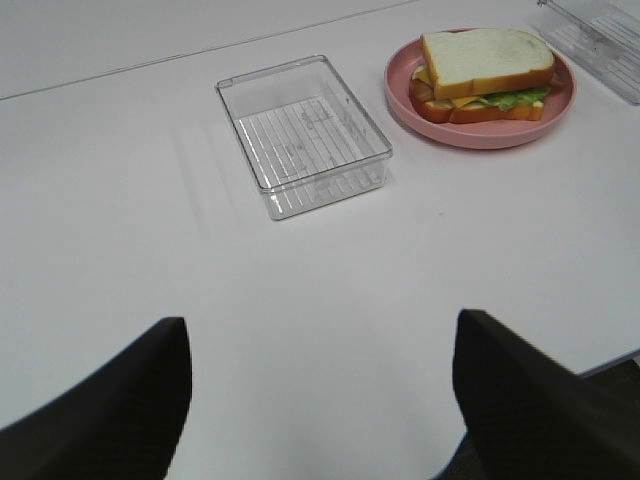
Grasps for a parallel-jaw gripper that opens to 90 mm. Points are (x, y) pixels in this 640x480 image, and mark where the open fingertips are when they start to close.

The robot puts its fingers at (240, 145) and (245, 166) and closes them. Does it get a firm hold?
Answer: No

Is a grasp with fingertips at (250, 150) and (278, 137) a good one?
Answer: No

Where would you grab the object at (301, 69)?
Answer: [[333, 131], [384, 125]]

